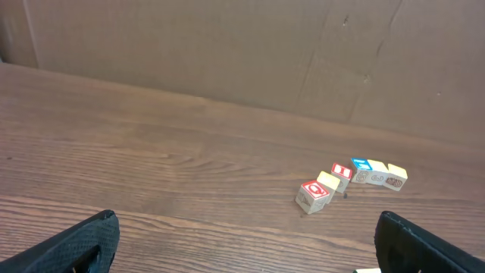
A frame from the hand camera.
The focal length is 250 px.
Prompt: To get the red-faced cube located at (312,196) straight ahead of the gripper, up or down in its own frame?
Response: down

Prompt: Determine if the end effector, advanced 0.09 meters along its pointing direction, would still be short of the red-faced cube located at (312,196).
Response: yep

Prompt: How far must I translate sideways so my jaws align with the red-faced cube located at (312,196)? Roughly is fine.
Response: right 9 centimeters

